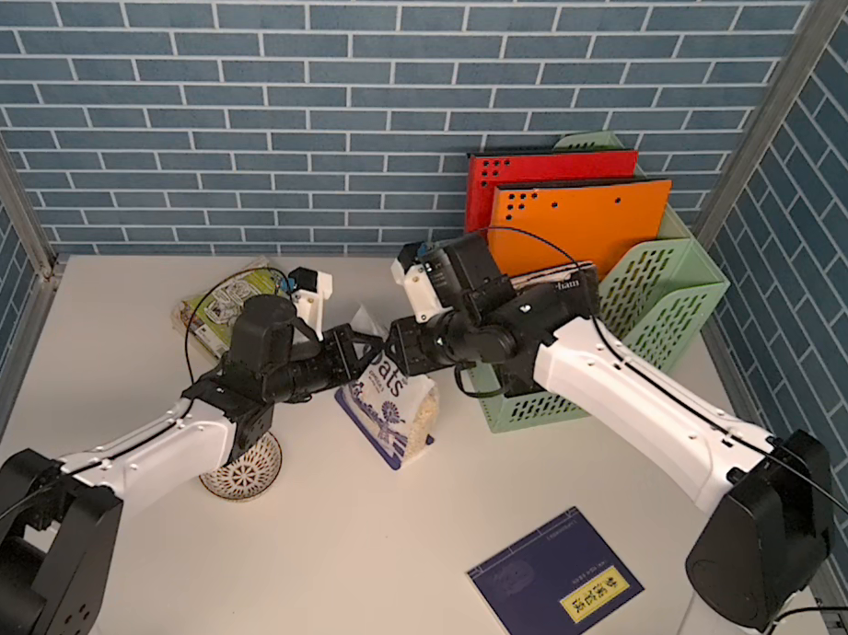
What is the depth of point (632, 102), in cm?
103.0
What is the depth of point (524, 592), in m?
0.852
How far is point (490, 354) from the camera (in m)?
0.618
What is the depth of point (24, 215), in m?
1.164
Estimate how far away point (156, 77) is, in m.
0.994
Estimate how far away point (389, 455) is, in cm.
96.5
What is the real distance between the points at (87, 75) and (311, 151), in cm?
35.0
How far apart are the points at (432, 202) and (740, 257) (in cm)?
52.2
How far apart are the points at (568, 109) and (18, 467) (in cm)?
90.6
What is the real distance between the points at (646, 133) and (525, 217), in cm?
33.2
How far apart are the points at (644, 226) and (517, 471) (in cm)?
39.3
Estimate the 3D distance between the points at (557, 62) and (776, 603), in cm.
75.7
